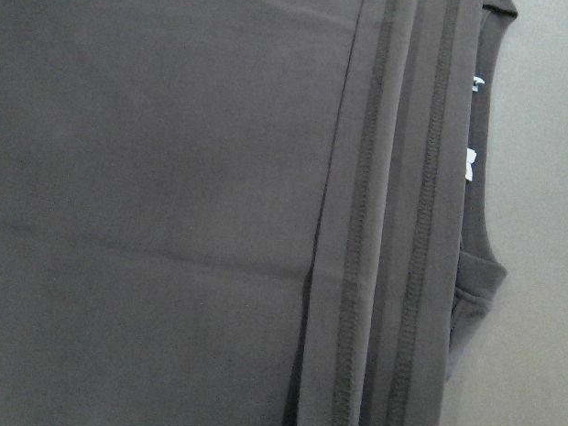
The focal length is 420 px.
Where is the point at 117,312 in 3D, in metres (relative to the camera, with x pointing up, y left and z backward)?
(-0.041, 0.069, -0.176)

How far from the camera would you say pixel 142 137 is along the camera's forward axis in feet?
0.669

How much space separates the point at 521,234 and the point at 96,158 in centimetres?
21.5

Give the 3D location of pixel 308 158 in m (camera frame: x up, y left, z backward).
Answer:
(0.027, -0.012, -0.214)

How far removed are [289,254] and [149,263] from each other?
0.062 metres

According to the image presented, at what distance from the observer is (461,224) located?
214 mm

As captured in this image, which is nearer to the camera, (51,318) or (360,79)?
(51,318)

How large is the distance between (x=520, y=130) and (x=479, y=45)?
6.0cm

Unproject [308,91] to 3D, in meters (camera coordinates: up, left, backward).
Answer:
(0.066, -0.013, -0.228)

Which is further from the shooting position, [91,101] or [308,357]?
[91,101]

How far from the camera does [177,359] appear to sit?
0.174m

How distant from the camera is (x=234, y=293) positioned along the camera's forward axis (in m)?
0.186

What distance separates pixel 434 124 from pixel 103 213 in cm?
17.6

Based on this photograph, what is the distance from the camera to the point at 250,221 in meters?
0.198

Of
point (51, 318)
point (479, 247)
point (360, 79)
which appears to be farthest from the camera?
point (360, 79)

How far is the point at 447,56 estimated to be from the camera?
0.250m

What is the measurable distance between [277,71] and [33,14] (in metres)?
0.130

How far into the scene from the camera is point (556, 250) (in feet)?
0.720

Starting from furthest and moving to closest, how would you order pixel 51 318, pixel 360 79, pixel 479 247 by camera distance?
pixel 360 79 > pixel 479 247 > pixel 51 318

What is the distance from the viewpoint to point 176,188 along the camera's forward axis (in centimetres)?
19.8

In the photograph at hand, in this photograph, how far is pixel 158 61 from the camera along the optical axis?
0.720ft

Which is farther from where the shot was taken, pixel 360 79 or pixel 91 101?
pixel 360 79

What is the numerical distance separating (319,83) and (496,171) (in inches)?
4.23
